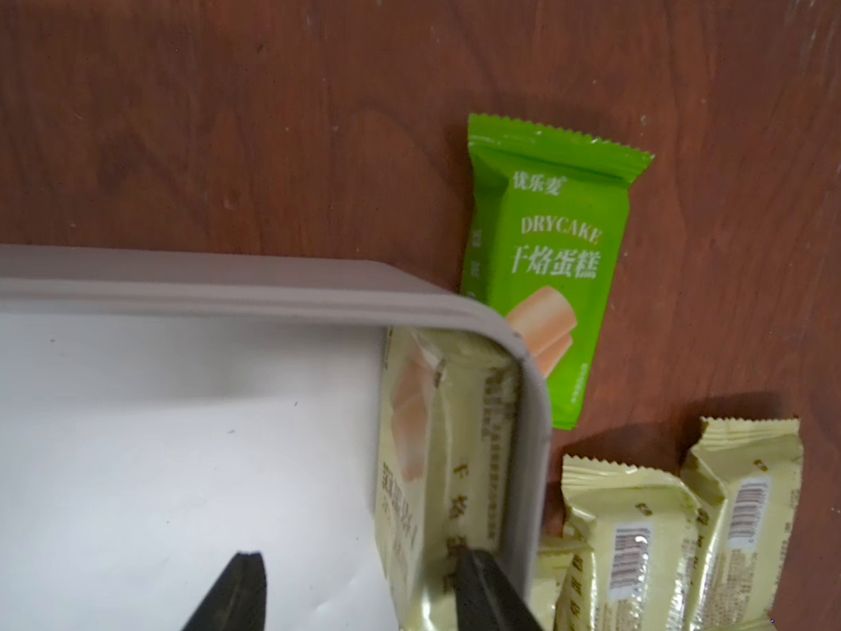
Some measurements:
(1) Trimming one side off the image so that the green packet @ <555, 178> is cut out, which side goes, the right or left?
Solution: right
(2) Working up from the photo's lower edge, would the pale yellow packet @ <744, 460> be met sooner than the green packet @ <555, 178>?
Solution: yes
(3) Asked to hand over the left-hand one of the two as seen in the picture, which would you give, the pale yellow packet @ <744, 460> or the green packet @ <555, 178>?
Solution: the green packet
